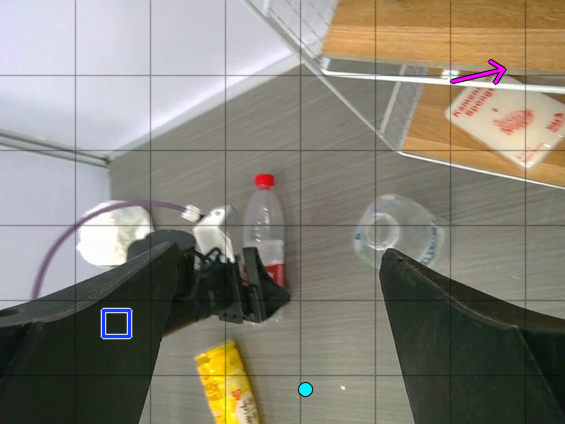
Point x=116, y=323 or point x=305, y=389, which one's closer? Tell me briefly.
Should be point x=116, y=323.

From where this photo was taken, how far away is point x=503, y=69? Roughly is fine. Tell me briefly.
Somewhere near 8 inches.

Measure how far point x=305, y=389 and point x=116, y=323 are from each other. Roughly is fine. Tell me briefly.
Just about 19 inches.

